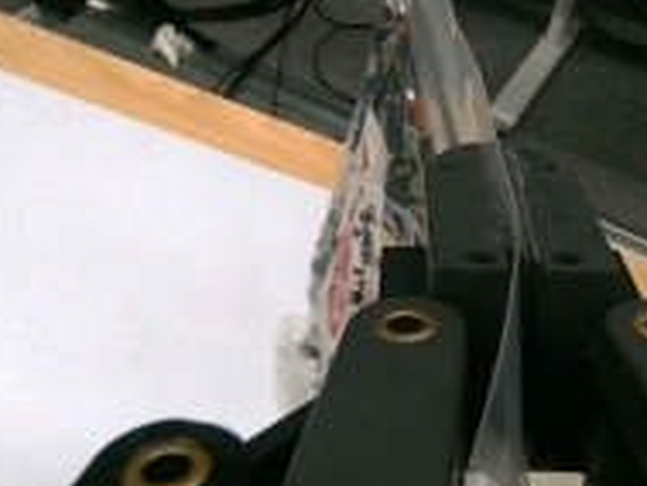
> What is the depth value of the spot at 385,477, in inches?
2.2 in from the camera.
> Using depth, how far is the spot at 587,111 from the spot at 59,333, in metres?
Looks like 1.337 m.
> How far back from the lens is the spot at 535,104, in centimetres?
Close to 155.0 cm.
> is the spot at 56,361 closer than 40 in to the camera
yes
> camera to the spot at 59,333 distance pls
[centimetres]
About 46.4 cm from the camera.
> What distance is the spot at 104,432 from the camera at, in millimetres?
Looks like 426 mm.
